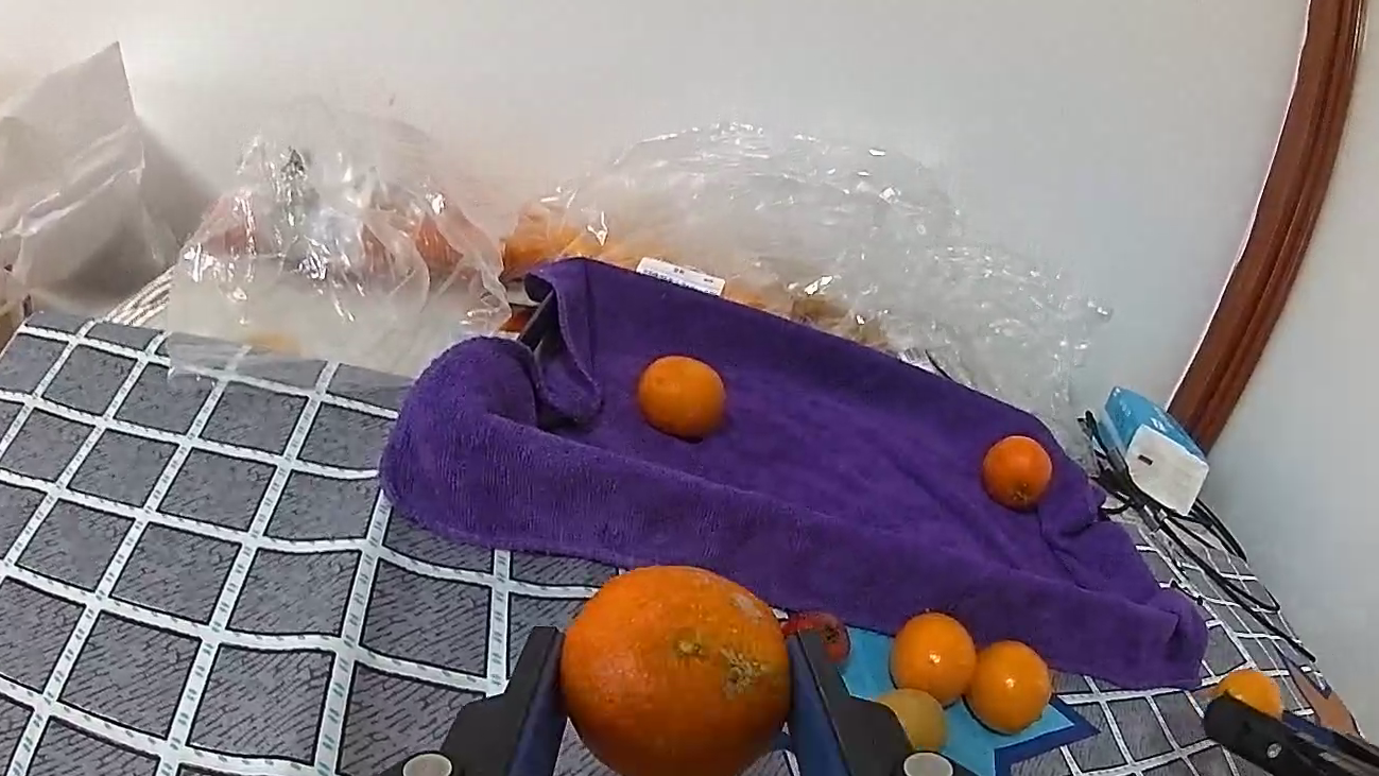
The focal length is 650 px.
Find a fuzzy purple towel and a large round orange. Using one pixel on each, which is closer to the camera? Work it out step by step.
Fuzzy purple towel: pixel (825, 476), depth ≈ 30.6 cm
Large round orange: pixel (676, 674), depth ≈ 9.7 cm
Comparison: 9.7 < 30.6
Closer: large round orange
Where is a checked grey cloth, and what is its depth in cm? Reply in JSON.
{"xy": [156, 550], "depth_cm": 15.4}
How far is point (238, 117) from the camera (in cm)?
38.7
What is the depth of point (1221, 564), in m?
0.417
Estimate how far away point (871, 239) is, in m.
0.456
